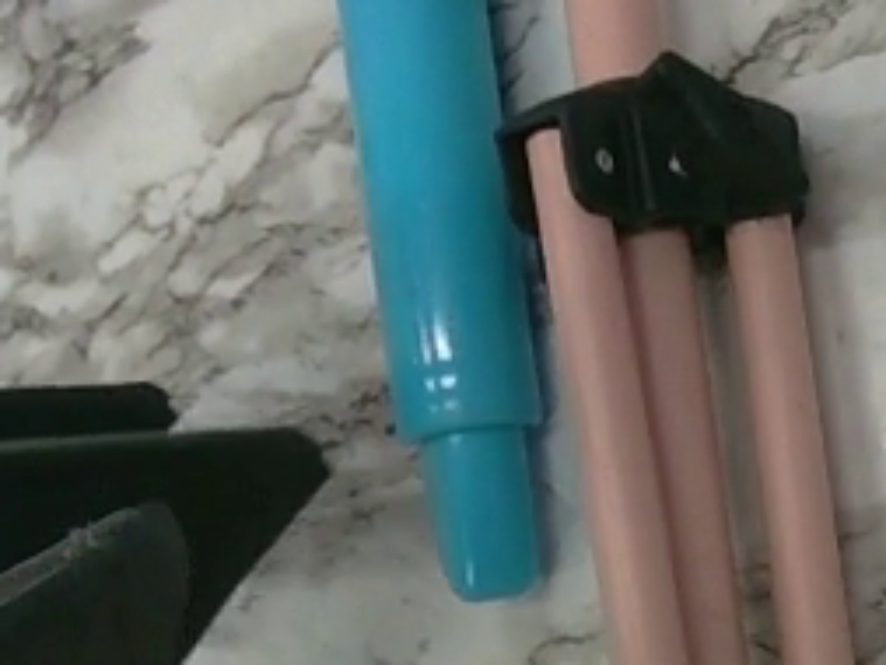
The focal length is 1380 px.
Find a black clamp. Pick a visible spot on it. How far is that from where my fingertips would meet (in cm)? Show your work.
Where the fingertips would meet: at (573, 544), depth ≈ 14.9 cm
Black clamp: at (667, 152), depth ≈ 24.6 cm
Forward = object depth - fingertip depth = 24.6 - 14.9 = 9.7 cm
Right of the fingertips ≈ 1.3 cm
Down from the fingertips ≈ -5.7 cm
Distance = √(forward² + right² + down²) = √(9.7² + 1.3² + (-5.7)²) = 11.3 cm
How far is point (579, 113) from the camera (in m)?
0.24
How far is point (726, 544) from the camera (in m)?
0.25
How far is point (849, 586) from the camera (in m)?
0.27
